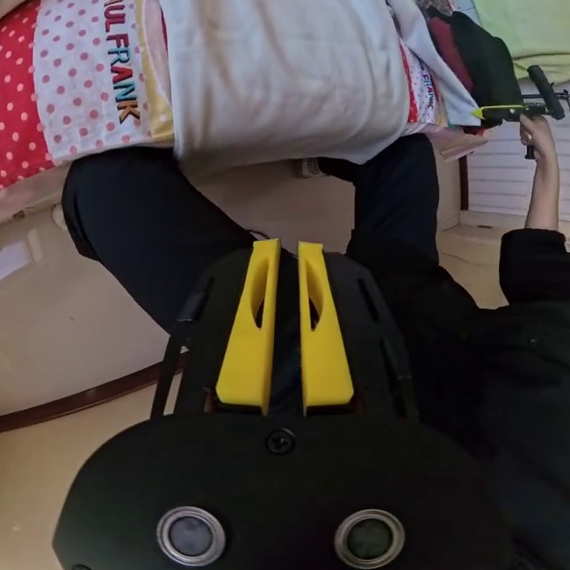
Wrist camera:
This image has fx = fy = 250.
Looking at pixel <388, 204> and pixel <203, 162>, what sits nearer the lens is pixel <203, 162>.
Looking at pixel <162, 321> and pixel <417, 170>, what sits nearer the lens is pixel <162, 321>.
Looking at pixel <121, 191> and pixel <444, 104>, what sits nearer the lens is pixel <121, 191>.
